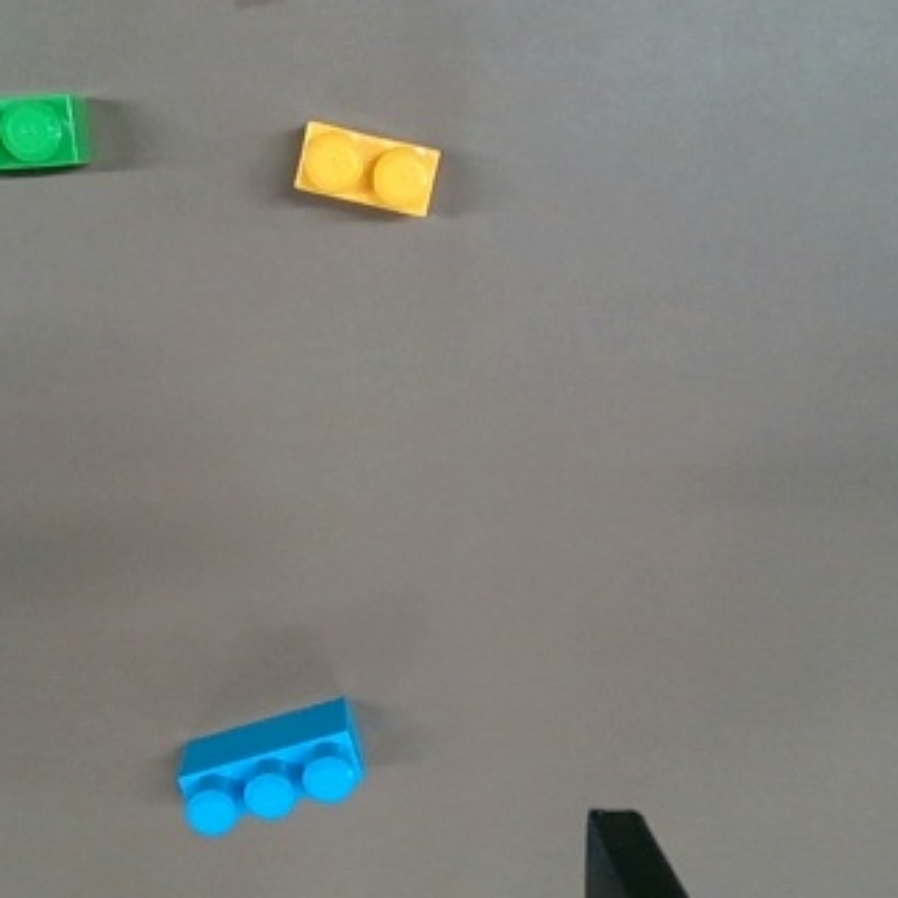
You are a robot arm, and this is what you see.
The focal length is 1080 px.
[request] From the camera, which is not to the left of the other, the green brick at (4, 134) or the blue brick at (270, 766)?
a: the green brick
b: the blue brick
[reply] b
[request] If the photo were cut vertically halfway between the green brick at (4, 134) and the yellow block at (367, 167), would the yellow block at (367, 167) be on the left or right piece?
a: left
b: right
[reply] b
